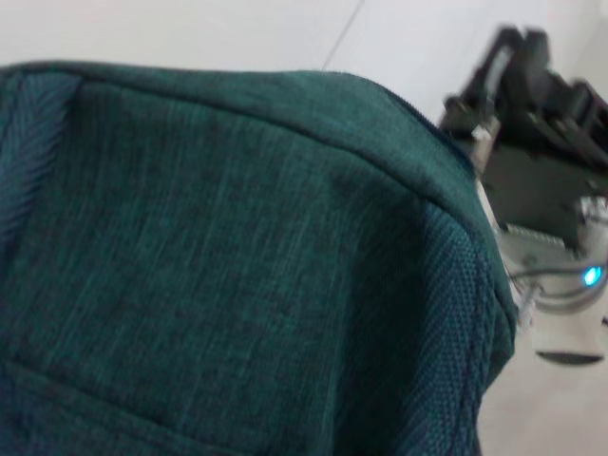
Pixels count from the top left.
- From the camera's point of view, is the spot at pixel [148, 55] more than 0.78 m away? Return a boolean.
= False
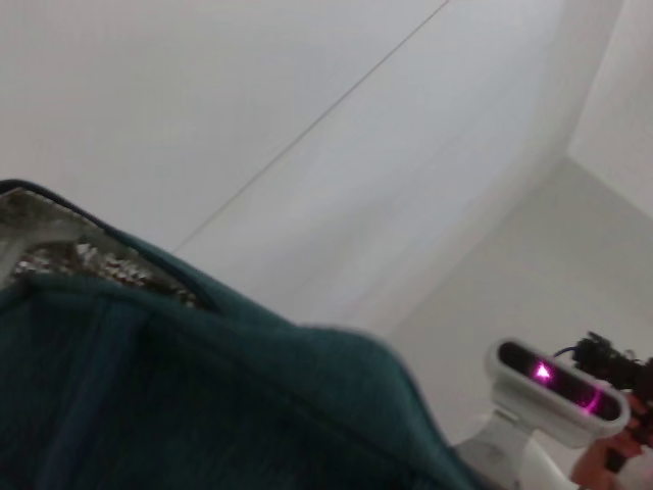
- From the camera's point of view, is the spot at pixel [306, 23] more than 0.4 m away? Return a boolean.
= True
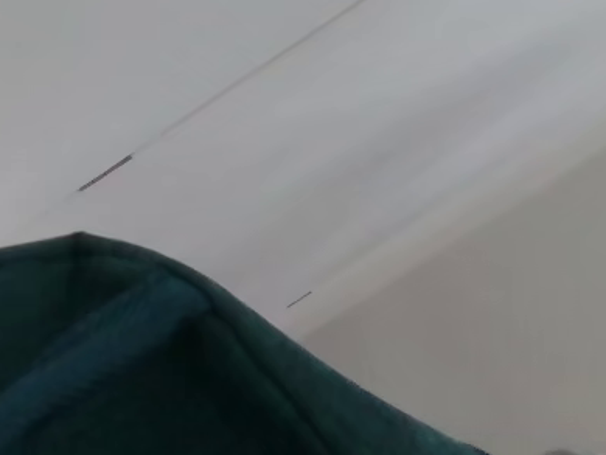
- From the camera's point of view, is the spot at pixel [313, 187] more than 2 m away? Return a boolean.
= False
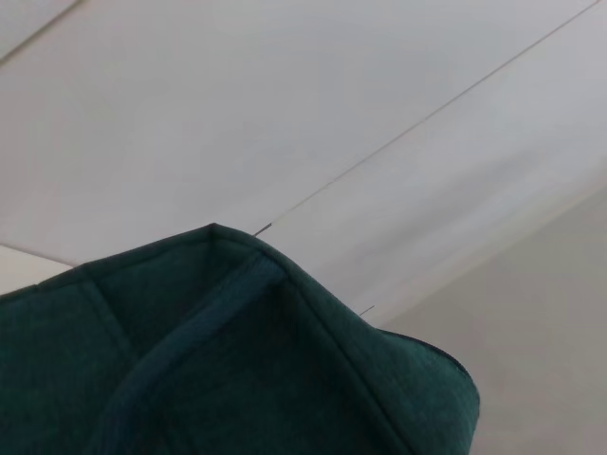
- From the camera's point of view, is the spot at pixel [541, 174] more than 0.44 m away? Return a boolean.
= True
